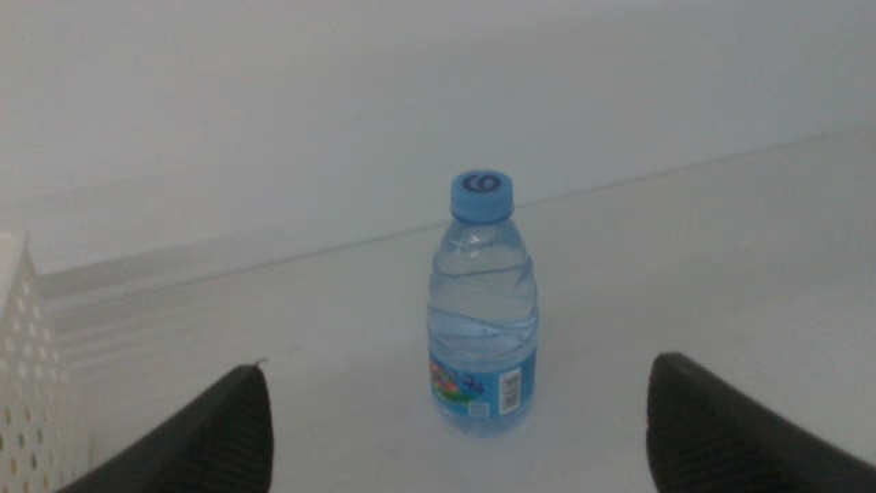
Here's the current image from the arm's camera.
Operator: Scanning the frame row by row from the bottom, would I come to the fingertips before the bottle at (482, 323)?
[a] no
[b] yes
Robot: b
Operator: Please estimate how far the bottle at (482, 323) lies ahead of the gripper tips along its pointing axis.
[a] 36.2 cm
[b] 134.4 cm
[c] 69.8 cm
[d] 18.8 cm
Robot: d
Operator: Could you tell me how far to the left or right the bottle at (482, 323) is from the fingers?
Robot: 1.9 cm right
